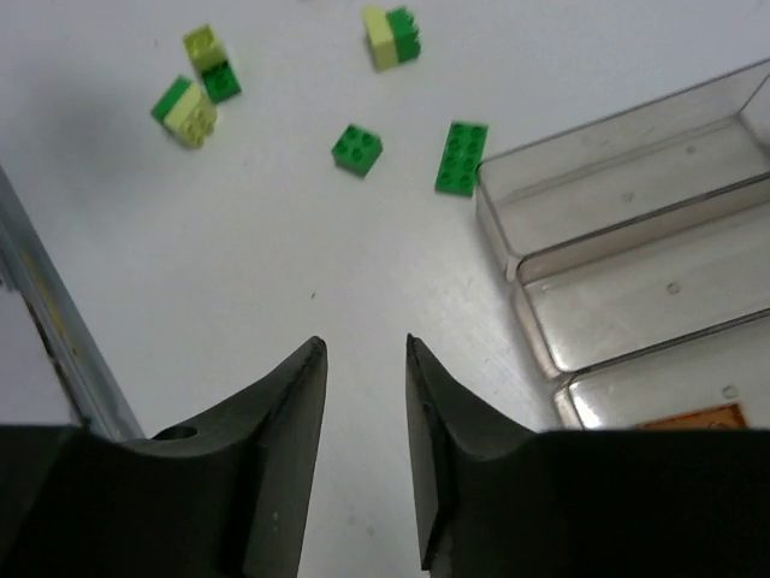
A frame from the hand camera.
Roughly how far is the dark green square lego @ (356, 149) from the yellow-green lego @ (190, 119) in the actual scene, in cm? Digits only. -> 16.2
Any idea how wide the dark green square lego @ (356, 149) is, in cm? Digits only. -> 3.4
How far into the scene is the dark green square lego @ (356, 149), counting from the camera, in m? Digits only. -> 0.398
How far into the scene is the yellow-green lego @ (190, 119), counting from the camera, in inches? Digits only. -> 16.9
